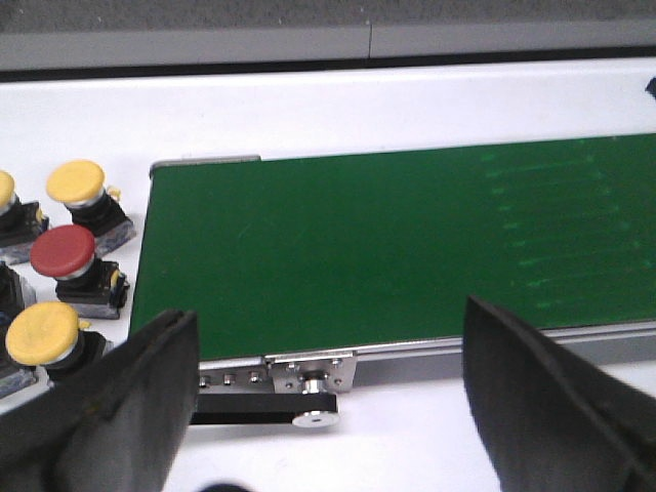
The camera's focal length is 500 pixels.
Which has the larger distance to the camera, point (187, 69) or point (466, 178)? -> Point (187, 69).
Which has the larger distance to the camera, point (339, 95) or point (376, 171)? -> Point (339, 95).
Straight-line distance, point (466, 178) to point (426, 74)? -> 21.5cm.
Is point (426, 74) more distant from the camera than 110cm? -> No.
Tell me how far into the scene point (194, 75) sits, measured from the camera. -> 52.8cm.
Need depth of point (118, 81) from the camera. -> 51.9cm.
